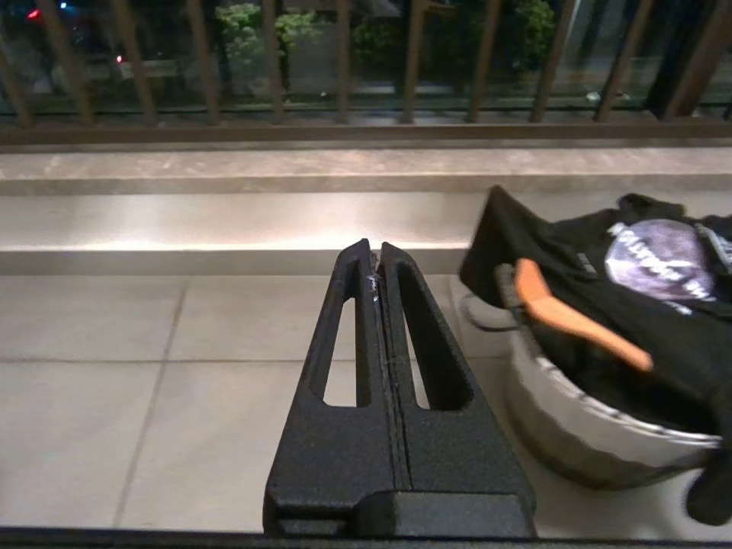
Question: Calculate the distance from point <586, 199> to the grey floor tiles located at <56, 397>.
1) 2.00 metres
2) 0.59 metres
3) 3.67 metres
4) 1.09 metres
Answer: 4

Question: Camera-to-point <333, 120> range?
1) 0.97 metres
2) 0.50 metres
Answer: 1

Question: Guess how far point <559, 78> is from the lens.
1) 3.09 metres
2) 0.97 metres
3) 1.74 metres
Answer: 2

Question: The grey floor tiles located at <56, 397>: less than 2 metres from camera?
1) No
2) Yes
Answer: 2

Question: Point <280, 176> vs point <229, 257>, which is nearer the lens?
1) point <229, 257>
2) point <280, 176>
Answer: 2

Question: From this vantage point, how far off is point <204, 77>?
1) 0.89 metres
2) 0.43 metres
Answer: 1

